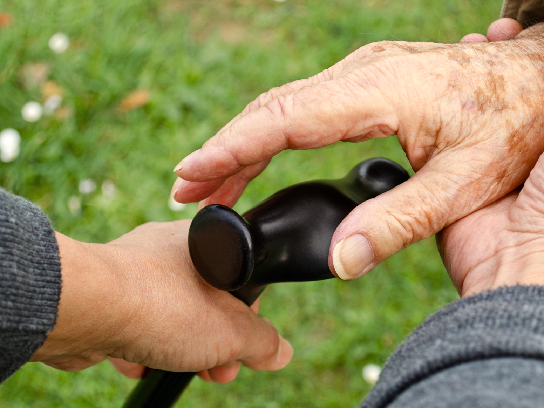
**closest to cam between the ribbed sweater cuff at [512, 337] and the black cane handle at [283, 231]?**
Closer: the ribbed sweater cuff

